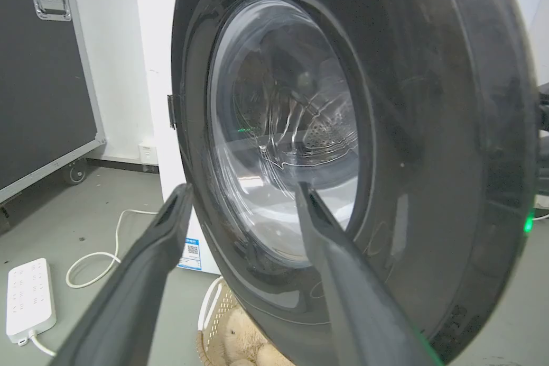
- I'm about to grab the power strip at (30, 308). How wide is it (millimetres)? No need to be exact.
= 109
